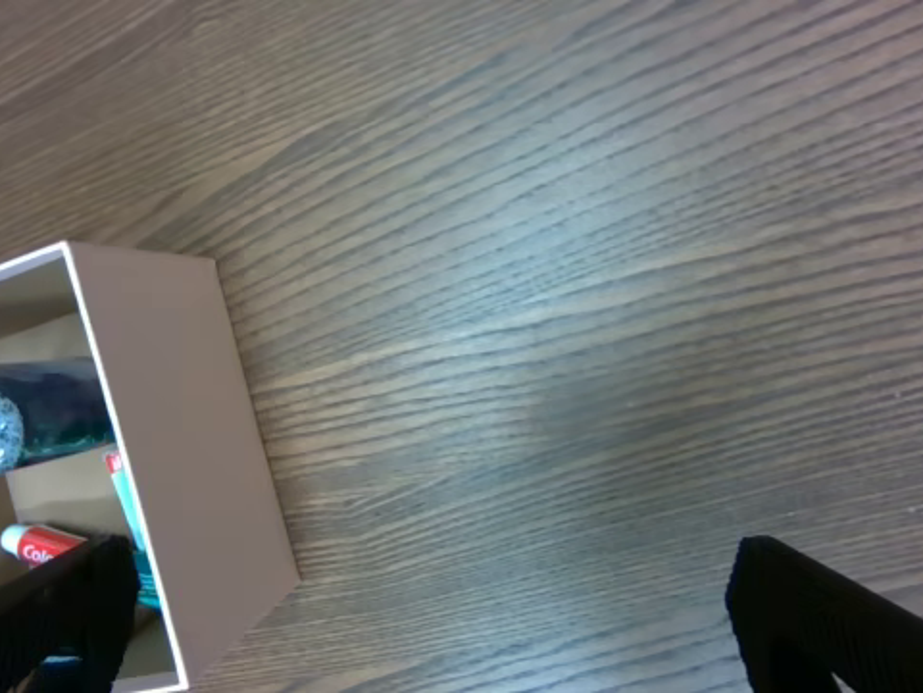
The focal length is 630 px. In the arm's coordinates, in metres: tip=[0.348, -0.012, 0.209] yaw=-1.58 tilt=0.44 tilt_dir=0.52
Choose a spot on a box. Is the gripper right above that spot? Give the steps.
Box: at (118, 307)
Where the gripper would land: (527, 391)
Offset right in the picture ≈ -0.167 m
Offset up in the picture ≈ 0.039 m
Picture right, in the arm's axes = (cos(yaw), sin(yaw)) = (cos(-1.58), sin(-1.58)) = (-0.009, -1.000)
Picture up, in the arm's axes = (-sin(yaw), cos(yaw)) = (1.000, -0.009)
Move = offset right × picture right + offset up × picture up = -0.167 × (-0.009, -1.000) + 0.039 × (1.000, -0.009) = (0.041, 0.167) m
New position = tip + move = (0.348, -0.012) + (0.041, 0.167) = (0.389, 0.155) m
Distance to move = √(0.041² + 0.167²) = 0.172 m
Lined up (within 0.02 m)? 0.172 ≥ 0.02, so no
